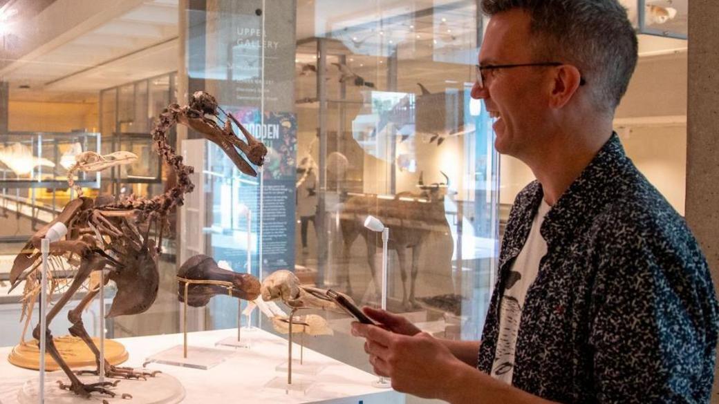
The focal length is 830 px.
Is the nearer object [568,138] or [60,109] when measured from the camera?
[568,138]

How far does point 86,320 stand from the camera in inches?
175

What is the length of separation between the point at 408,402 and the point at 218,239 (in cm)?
158

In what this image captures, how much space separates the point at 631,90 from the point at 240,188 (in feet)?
9.89

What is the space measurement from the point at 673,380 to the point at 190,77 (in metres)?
4.47

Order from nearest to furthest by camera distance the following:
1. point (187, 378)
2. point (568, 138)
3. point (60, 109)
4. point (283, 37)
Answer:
1. point (568, 138)
2. point (187, 378)
3. point (60, 109)
4. point (283, 37)

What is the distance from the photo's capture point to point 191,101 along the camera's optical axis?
9.68ft

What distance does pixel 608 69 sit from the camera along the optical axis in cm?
140

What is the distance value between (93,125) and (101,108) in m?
0.11

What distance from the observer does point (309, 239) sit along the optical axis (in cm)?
605

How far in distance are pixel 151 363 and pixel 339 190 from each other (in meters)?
3.08

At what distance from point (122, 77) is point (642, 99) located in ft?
11.7

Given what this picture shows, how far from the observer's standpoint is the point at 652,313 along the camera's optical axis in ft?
3.90

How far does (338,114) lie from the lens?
612 cm

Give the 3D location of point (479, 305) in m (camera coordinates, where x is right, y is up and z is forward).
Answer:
(0.86, -0.75, 6.01)

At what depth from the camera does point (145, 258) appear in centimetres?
288

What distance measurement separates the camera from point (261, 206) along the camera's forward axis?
549 centimetres

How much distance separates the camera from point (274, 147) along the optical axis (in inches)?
219

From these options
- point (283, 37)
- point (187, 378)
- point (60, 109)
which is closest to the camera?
point (187, 378)

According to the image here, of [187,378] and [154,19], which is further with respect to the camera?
[154,19]

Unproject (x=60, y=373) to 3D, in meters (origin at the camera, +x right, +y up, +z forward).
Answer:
(-1.07, -0.61, 2.97)

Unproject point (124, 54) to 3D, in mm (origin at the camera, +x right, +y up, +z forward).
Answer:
(-1402, 879, 4977)

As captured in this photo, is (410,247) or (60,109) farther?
(410,247)
